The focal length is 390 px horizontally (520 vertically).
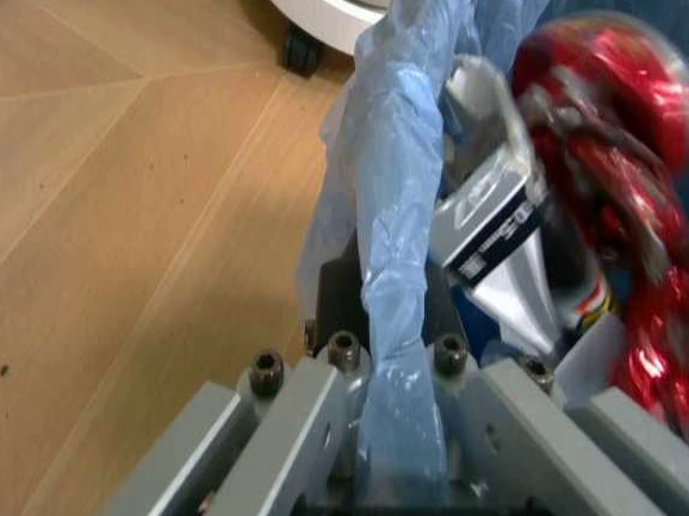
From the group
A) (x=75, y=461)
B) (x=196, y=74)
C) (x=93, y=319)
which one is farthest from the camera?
(x=196, y=74)

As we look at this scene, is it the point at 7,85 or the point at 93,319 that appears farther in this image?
the point at 7,85

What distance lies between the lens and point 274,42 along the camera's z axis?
0.574 metres

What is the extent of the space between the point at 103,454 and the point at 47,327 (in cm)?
11.3

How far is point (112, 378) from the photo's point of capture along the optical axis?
0.373 m

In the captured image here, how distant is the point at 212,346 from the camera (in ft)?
1.323

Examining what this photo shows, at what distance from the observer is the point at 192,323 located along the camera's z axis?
40.7 centimetres

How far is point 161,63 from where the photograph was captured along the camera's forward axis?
51.5cm

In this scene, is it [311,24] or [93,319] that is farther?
[311,24]

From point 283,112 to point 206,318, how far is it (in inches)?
9.50

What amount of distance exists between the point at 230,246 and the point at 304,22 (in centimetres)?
23.7

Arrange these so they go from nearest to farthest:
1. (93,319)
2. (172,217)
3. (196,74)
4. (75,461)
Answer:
(75,461)
(93,319)
(172,217)
(196,74)

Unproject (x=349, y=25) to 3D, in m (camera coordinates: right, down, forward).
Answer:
(0.007, -0.219, 0.479)

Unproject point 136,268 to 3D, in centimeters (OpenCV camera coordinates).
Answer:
(-22.5, 0.9, 41.4)

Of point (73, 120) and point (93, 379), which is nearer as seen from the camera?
point (93, 379)

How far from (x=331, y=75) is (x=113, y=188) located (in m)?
0.318

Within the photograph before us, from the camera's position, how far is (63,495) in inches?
13.22

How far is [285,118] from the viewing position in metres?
0.529

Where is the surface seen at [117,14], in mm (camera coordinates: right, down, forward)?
(-318, -256, 529)

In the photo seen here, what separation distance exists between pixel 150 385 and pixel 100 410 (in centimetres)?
4.5

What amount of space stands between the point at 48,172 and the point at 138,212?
0.107 meters

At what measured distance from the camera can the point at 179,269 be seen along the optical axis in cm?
42.3

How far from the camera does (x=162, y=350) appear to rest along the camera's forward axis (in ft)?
1.282
